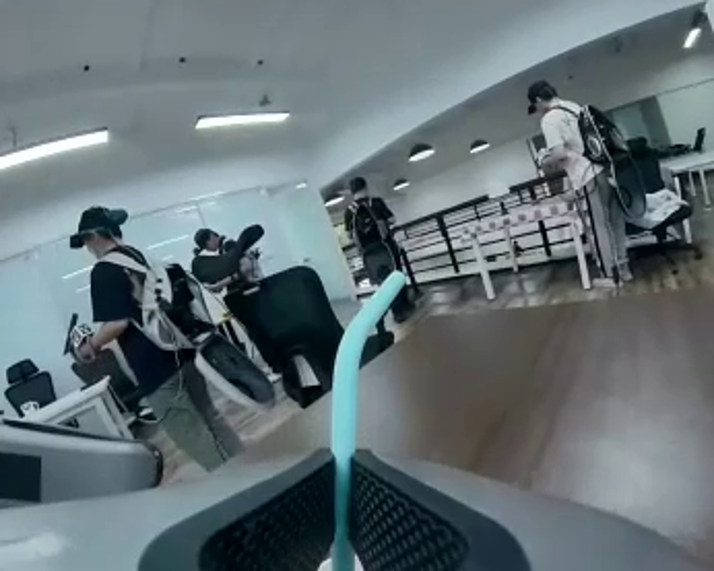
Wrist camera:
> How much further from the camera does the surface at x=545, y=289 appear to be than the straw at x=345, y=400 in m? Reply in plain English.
The surface at x=545, y=289 sits 2.42 m further back.
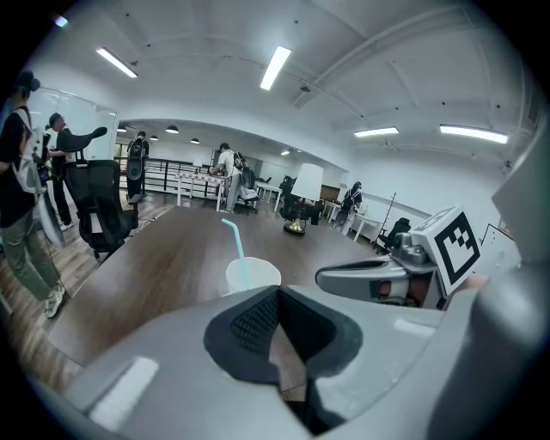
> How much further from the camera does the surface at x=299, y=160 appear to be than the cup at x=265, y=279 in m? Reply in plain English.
The surface at x=299, y=160 sits 4.59 m further back.
